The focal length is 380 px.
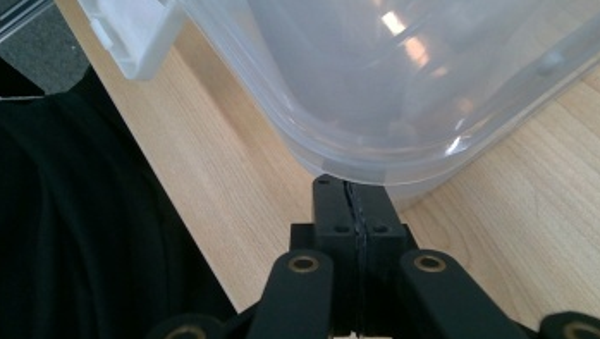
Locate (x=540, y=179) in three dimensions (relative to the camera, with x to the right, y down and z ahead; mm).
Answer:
(128, 5, 193)

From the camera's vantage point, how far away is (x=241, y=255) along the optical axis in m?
0.218

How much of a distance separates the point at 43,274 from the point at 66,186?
6.3 centimetres

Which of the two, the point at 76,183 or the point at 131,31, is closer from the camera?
the point at 131,31

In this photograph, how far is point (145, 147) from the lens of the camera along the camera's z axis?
24.9cm

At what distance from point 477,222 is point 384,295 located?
0.454 feet

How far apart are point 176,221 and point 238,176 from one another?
9.2 cm

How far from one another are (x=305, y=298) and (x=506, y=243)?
6.62 inches

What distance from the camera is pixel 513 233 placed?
0.189 meters

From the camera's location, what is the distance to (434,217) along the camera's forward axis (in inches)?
7.87

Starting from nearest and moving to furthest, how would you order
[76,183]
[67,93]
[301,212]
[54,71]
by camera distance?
[301,212] → [76,183] → [67,93] → [54,71]

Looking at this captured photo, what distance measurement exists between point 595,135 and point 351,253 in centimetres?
18.9

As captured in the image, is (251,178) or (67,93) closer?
(251,178)

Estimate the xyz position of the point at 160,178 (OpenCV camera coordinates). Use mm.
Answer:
(-88, 6, 241)

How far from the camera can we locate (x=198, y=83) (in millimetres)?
252

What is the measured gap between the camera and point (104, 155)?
0.304 metres

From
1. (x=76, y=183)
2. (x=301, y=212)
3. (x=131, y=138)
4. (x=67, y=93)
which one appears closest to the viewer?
(x=301, y=212)

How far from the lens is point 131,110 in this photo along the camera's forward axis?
0.258 metres

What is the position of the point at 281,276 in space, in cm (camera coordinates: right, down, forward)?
(-0.3, 1.9, 6.7)

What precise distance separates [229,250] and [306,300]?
16.8 cm

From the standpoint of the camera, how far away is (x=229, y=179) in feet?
0.758

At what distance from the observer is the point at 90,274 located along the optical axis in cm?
24.2

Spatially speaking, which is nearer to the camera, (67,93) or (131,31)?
(131,31)
